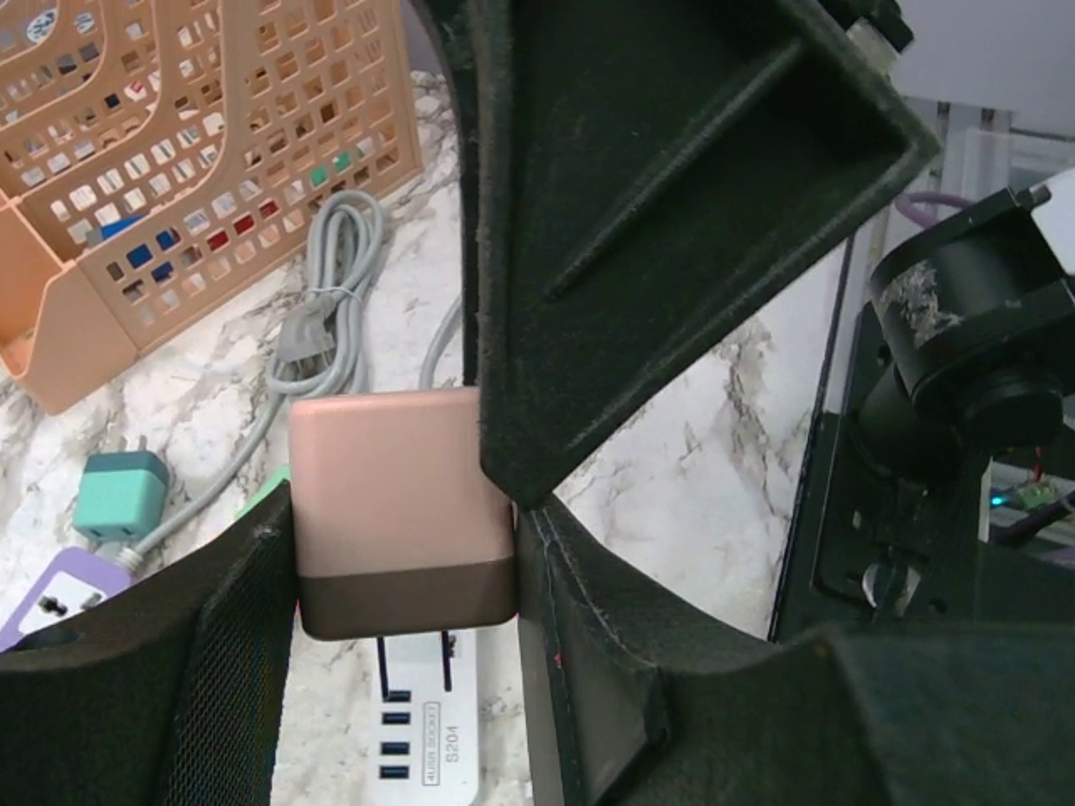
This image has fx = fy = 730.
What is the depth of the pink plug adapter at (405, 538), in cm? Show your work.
Physical size ≈ 4.3 cm
Edges: (392, 392), (414, 632)
Size in pixels = √((414 − 392)² + (632 − 392)²) = 241 px
Depth = focal length × physical size ÷ size in pixels = 730 × 4.3 ÷ 241 = 13.0 cm
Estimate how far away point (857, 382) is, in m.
0.42
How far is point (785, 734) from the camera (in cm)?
4.1
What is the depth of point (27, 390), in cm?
44.1
